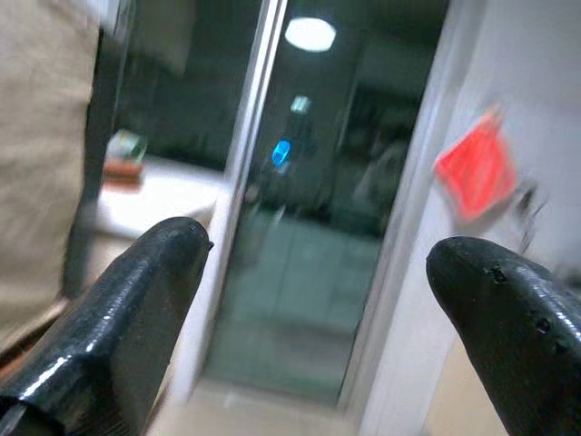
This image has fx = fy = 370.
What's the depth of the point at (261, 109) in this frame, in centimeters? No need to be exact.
About 122 cm.
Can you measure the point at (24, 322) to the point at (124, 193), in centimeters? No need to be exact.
About 47 cm, straight-line.
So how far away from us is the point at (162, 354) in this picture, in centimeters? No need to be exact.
That's 8 cm.
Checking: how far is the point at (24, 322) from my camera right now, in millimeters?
About 474 mm from the camera.
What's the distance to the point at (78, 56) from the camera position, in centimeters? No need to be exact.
The point at (78, 56) sits about 46 cm away.
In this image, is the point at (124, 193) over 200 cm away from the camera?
no
